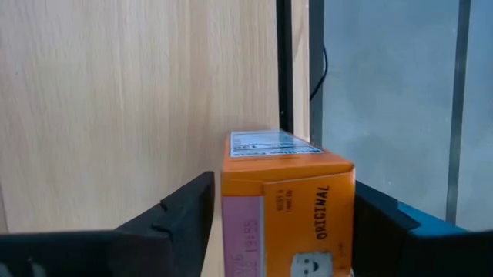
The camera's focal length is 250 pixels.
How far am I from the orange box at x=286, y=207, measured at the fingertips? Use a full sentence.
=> Measured from the fingertips, the orange box at x=286, y=207 is 4 cm away.
